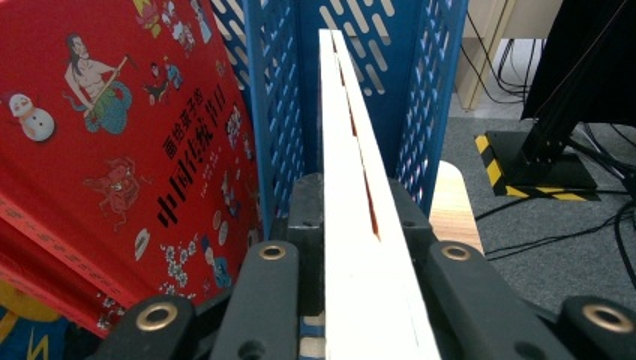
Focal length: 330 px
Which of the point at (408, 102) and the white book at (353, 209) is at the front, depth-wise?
The white book at (353, 209) sits closer.
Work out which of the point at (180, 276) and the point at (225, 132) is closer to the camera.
The point at (180, 276) is closer.
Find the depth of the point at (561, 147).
113.0 cm.
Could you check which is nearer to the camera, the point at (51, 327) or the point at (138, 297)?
Going with the point at (138, 297).
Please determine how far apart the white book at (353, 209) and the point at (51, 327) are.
Straight line: 21.3 cm.
